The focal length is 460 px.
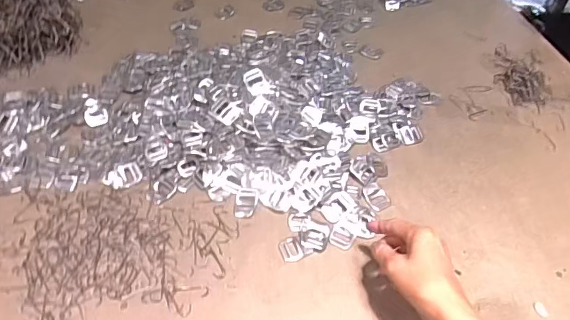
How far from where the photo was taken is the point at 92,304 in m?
0.48

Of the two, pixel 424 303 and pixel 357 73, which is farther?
pixel 357 73

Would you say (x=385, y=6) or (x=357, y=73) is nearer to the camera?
(x=357, y=73)

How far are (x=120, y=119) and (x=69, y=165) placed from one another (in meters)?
0.10

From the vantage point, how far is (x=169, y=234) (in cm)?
54.1

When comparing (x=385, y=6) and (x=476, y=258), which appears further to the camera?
(x=385, y=6)

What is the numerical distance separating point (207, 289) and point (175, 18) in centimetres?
55.4

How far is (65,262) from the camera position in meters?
0.51

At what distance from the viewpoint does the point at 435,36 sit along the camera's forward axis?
2.878ft

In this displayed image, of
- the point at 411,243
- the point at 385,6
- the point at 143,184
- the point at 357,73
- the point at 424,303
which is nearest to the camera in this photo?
the point at 424,303

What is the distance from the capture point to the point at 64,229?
1.752ft

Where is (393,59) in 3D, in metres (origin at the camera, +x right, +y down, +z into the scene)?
(0.191, -0.178, 0.815)

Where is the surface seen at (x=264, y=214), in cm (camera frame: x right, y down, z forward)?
(-2.5, 6.7, 56.8)

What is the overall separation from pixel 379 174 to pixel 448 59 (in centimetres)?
32.9

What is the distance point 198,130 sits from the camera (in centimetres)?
61.8

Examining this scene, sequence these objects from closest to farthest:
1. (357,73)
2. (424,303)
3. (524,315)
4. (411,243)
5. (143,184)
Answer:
(424,303) < (411,243) < (524,315) < (143,184) < (357,73)

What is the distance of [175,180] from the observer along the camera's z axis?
592 mm

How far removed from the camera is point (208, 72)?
69.4 cm

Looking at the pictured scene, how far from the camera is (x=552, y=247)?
56.8 cm

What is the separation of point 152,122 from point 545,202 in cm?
53.8

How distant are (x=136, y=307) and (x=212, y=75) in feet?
1.13

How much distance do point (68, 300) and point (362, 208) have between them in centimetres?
35.0

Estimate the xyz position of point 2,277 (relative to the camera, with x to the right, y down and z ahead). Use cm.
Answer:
(-30.0, 12.4, 48.9)
